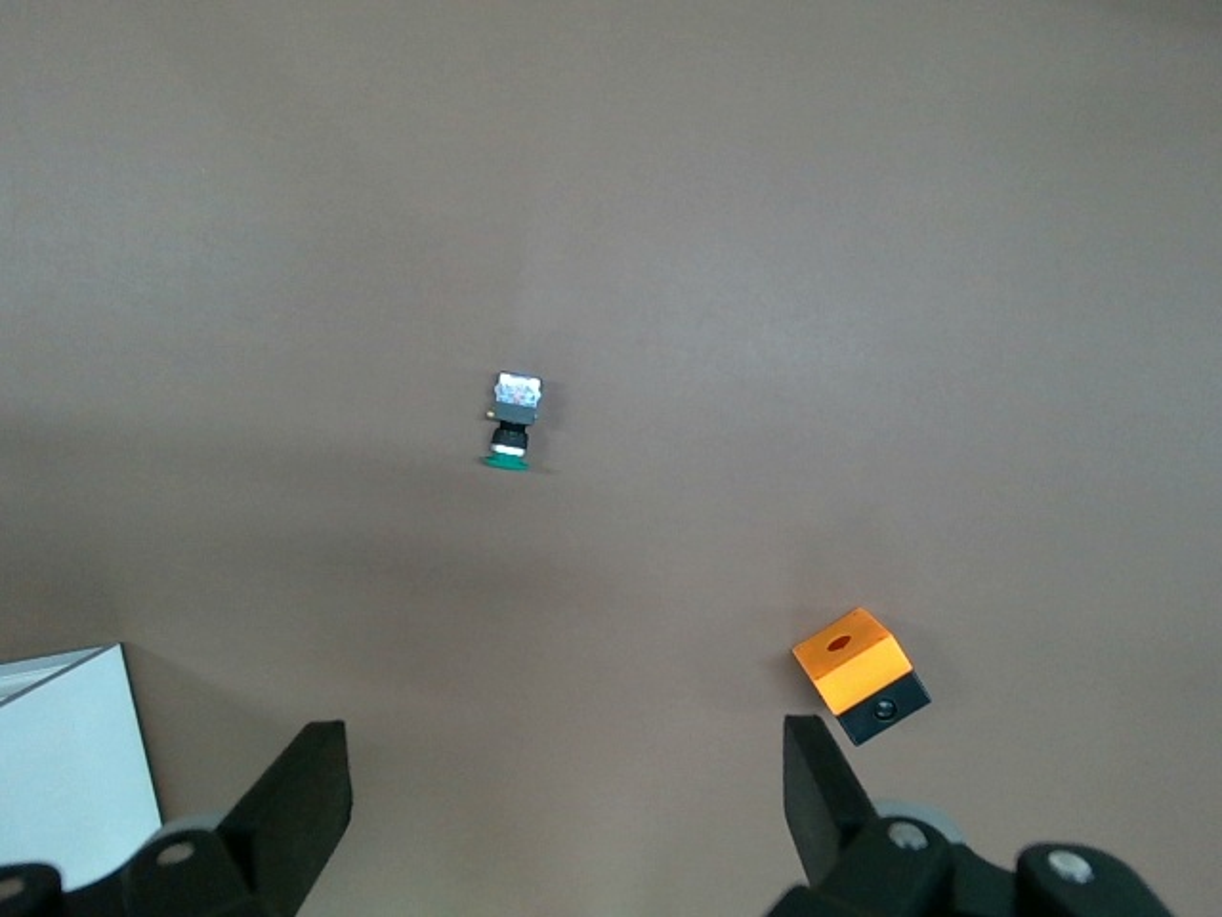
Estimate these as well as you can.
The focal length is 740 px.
**Question:** Does the width of the orange block @ [854, 658] exceed 4 in? Write 1 for yes and 0 for no.
**Answer:** 0

